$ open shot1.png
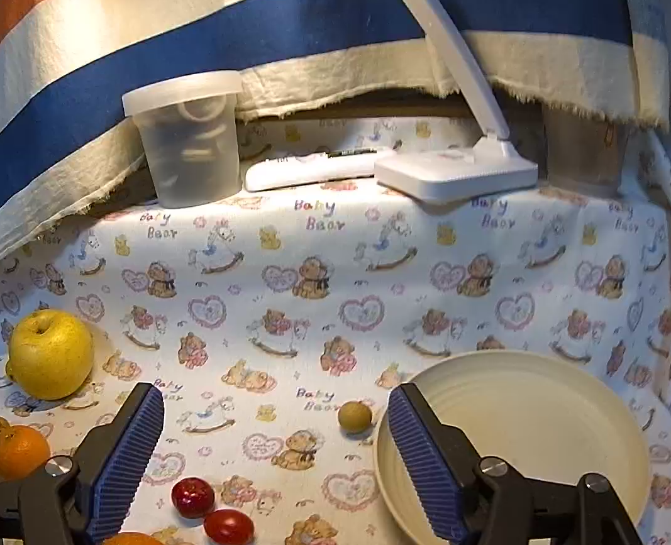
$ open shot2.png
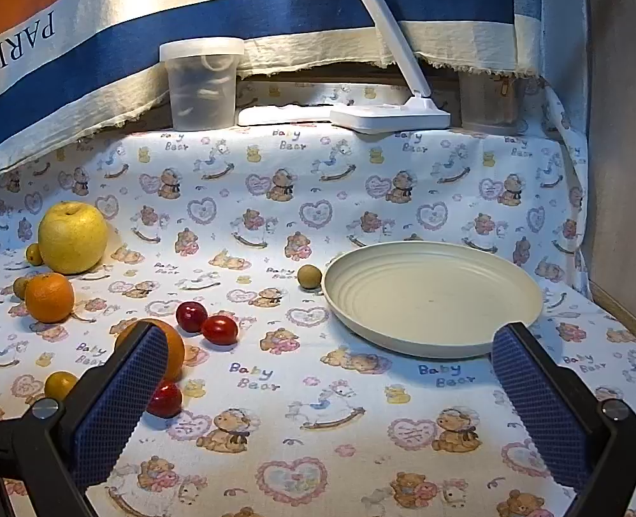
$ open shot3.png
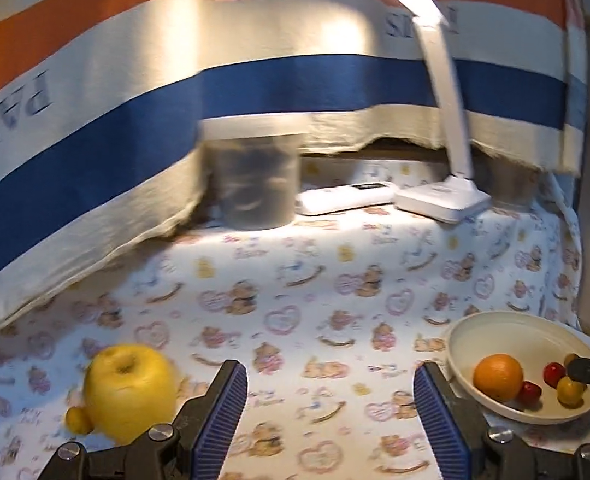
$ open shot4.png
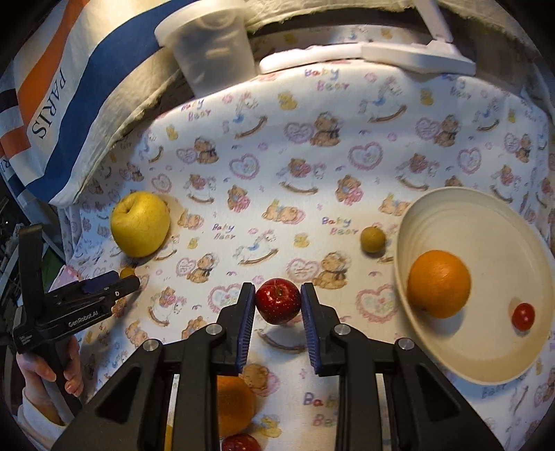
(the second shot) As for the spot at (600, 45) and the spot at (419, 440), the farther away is the spot at (600, 45).
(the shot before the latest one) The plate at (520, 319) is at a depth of 35 cm.
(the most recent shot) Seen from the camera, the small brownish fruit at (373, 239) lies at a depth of 17 cm.
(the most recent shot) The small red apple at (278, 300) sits 11 cm from the camera.
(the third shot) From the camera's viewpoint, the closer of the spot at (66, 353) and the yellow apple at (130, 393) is the yellow apple at (130, 393).
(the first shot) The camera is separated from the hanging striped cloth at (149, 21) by 28 cm.
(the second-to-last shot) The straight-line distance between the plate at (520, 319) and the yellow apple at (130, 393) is 44 cm.
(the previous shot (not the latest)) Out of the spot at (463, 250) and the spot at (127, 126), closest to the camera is the spot at (127, 126).
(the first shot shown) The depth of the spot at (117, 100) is 27 cm.
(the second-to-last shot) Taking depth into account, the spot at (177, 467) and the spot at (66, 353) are 30 cm apart.
